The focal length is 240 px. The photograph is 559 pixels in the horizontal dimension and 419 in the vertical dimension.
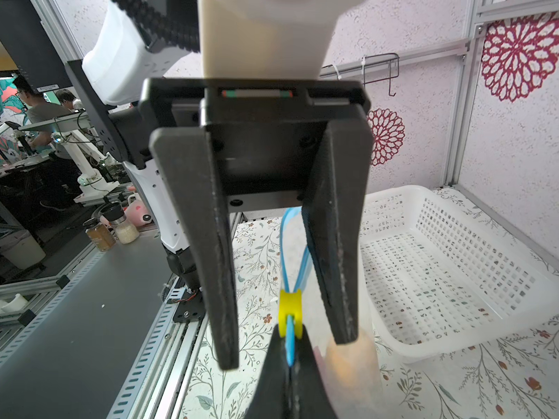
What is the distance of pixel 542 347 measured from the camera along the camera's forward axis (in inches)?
13.40

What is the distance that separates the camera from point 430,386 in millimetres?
338

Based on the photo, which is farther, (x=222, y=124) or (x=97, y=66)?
(x=97, y=66)

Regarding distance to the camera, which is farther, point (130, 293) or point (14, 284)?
point (14, 284)

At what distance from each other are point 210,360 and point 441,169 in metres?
0.84

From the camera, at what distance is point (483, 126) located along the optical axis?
0.61 meters

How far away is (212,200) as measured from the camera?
0.270ft

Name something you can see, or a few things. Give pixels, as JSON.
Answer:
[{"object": "zipper", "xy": [283, 250]}]

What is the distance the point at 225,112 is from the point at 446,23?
77.8cm

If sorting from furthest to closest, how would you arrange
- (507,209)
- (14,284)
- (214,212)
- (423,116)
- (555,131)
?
(14,284), (423,116), (507,209), (555,131), (214,212)

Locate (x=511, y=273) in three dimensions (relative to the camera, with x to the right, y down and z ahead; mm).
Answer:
(375, 97, 361)

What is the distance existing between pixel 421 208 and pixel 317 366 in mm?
589

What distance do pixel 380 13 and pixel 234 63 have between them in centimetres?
68.4

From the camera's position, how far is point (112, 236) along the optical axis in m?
0.87

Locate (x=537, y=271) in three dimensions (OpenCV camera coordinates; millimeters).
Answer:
(378, 84, 324)

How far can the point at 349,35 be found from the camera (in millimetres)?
591

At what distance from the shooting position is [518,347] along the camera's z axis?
0.35m

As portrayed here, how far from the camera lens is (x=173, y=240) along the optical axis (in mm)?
499
